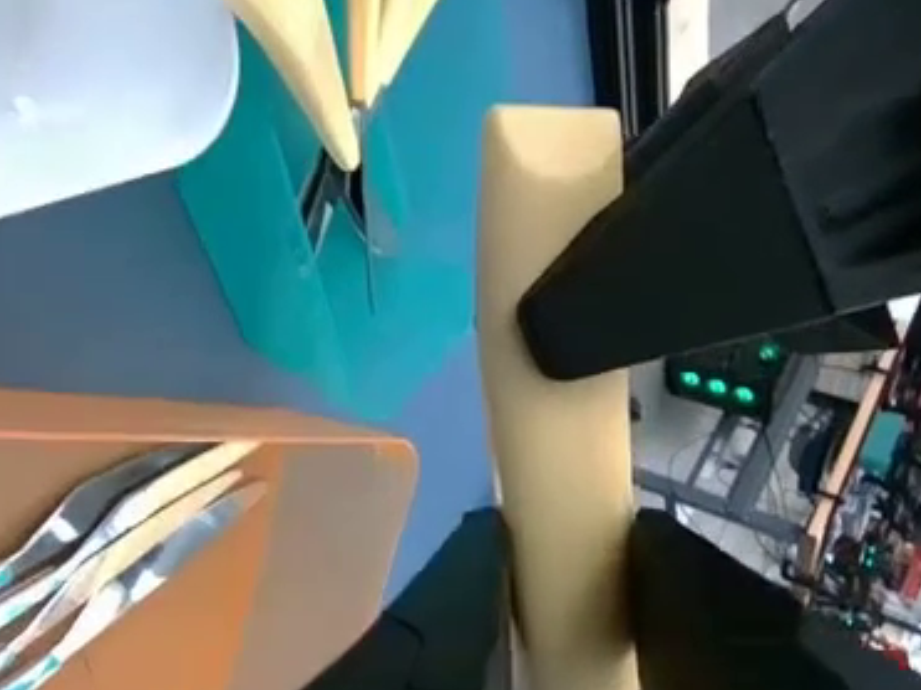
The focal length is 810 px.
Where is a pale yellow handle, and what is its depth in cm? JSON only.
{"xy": [549, 147], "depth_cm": 8.6}
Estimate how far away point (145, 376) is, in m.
0.29
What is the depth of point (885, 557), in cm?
338.8
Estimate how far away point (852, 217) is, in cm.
9.5
